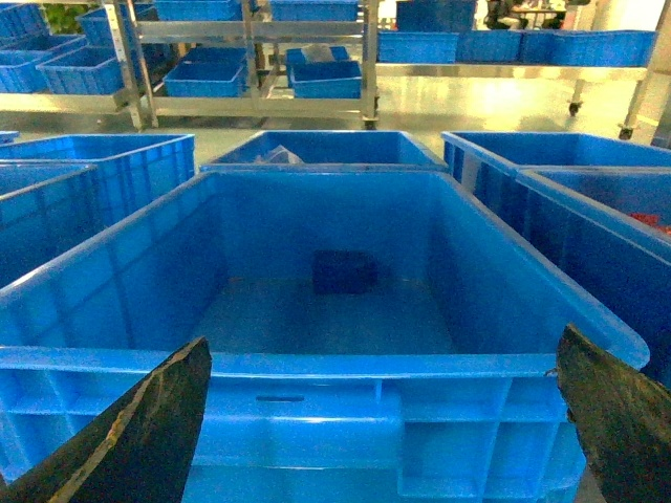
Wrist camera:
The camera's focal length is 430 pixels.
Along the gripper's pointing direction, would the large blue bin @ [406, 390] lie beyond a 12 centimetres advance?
no
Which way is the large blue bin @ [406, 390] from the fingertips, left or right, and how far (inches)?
To be in line with the large blue bin @ [406, 390], the fingertips should slide 0.7 inches right.
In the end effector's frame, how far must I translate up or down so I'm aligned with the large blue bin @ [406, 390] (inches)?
The up/down offset of the large blue bin @ [406, 390] from the tool axis, in the tool frame, is 2.7 inches down.
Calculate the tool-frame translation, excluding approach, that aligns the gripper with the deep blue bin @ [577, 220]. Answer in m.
The alignment correction needed for the deep blue bin @ [577, 220] in the gripper's frame is 0.224 metres right and 0.109 metres down.
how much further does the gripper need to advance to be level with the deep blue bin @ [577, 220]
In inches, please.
The gripper's remaining advance to be level with the deep blue bin @ [577, 220] is 12.0 inches.
